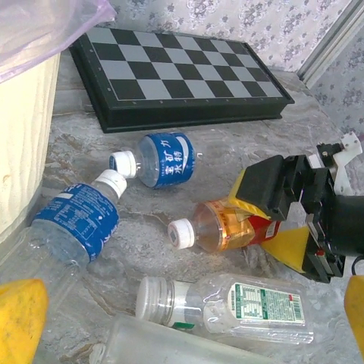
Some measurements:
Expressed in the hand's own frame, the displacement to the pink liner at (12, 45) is two inches left, three inches up and two inches forward.
